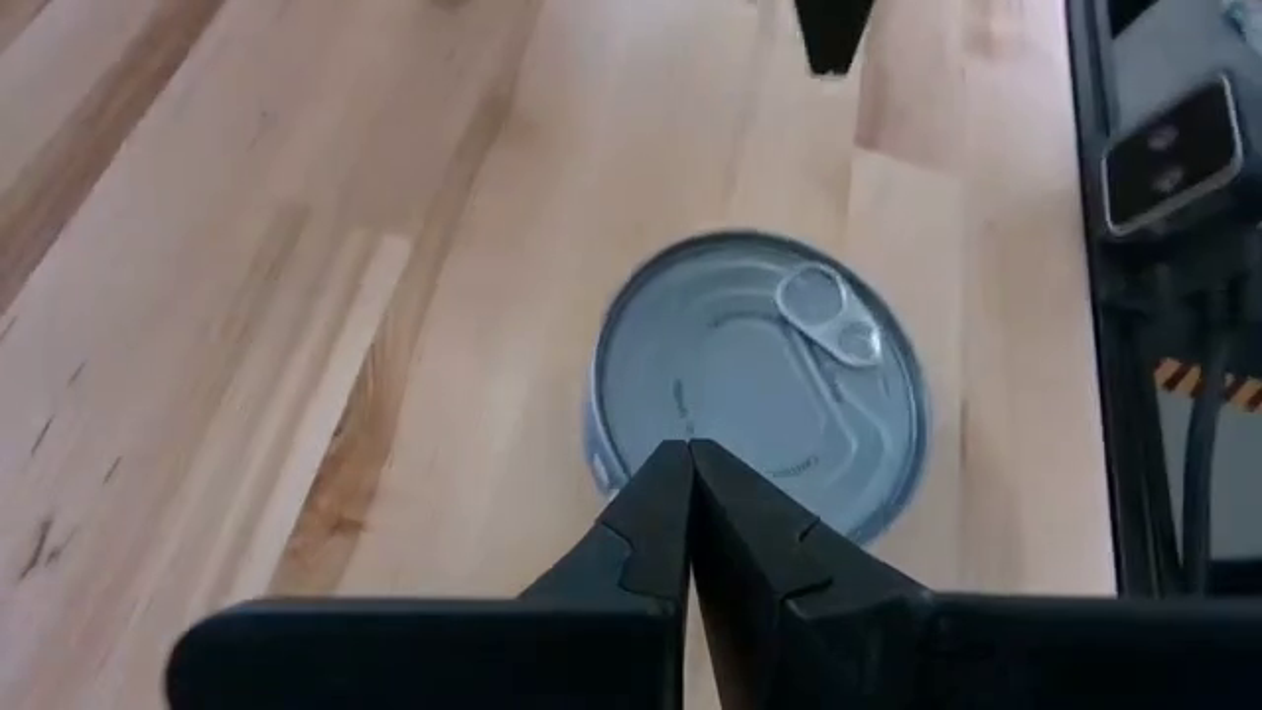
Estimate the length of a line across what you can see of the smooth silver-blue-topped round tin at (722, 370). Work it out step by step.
True size ≈ 8.6 cm
Opposite edges: (599, 347), (928, 411)
Apparent size = √((928 - 599)² + (411 - 347)²) = 335 px
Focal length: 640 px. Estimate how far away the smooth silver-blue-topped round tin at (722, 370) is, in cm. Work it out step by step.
Depth = focal length × true size / apparent size = 640 × 8.6 / 335 = 16.4 cm
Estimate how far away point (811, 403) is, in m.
0.159
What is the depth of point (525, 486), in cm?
16.9
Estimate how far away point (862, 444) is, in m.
0.158
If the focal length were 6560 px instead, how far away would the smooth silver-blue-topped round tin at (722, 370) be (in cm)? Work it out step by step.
Depth = focal length × true size / apparent size = 6560 × 8.6 / 335 = 168.4 cm
